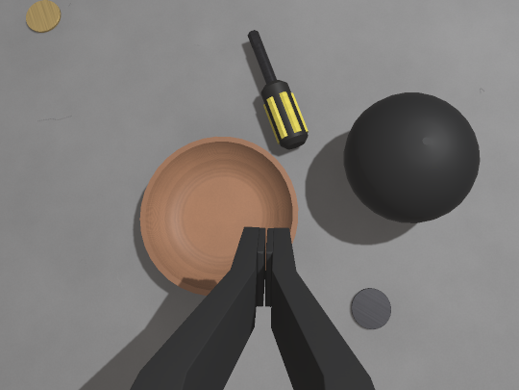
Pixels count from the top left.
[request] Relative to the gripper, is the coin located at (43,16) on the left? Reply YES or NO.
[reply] YES.
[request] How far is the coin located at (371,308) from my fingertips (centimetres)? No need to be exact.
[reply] 10 centimetres.
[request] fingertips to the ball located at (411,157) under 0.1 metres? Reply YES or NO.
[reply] YES.
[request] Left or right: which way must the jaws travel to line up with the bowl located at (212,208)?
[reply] Left.
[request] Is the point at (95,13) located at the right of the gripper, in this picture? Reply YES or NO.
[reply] NO.
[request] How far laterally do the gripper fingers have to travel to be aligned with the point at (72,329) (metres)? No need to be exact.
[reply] Left 0.11 metres.
